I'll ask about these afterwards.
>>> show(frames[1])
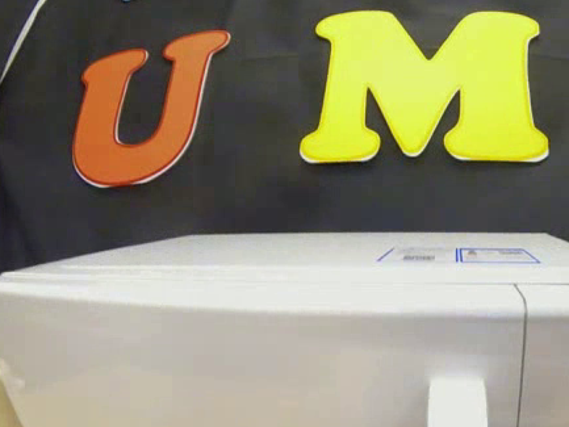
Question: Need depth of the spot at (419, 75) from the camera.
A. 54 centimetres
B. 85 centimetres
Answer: A

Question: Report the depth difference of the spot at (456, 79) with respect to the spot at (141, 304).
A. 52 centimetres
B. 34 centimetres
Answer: B

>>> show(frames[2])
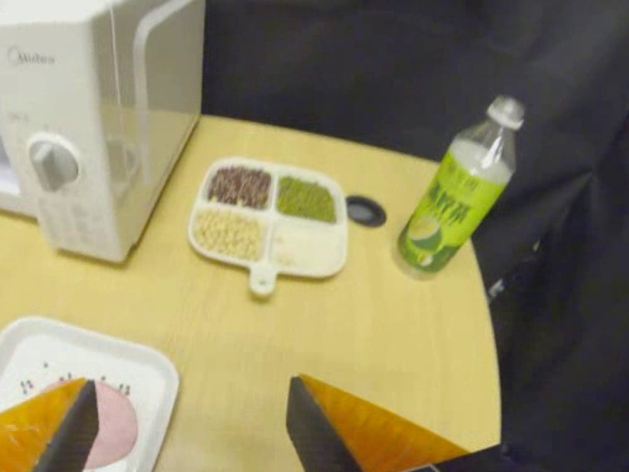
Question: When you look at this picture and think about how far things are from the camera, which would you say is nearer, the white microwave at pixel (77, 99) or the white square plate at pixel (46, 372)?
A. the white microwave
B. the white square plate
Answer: A

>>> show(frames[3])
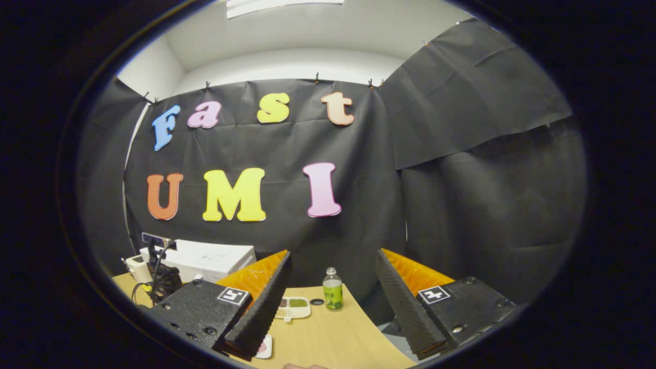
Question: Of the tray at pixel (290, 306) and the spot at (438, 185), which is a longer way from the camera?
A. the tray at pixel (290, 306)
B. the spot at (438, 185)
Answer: B

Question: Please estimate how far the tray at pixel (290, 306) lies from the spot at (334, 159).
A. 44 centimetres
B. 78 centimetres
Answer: B

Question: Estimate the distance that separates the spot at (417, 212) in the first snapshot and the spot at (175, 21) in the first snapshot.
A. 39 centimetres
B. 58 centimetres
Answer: B

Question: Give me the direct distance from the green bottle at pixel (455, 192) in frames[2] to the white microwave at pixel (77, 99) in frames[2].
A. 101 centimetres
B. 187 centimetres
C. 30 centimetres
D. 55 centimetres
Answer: C

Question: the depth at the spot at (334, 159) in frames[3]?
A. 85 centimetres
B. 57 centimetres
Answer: A

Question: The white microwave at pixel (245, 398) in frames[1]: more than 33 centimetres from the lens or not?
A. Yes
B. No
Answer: B

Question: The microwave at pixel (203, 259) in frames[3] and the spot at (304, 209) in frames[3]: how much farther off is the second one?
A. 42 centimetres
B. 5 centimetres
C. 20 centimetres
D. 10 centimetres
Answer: A

